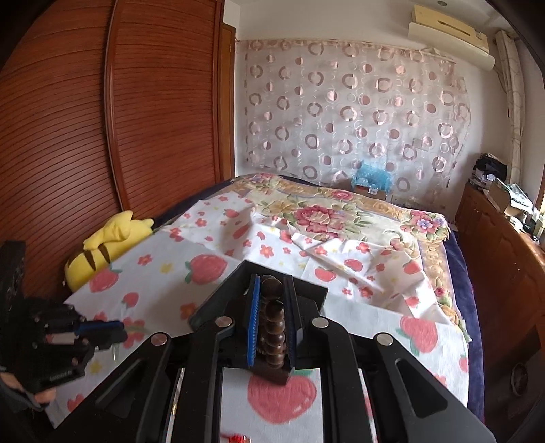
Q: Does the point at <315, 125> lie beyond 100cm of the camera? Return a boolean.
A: true
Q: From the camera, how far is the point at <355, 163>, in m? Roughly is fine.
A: 1.82
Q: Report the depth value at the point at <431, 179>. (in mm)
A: 1476
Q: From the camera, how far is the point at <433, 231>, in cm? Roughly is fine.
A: 94
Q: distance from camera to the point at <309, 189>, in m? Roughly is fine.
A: 1.36
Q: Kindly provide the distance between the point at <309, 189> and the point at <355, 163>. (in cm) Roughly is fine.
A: 80
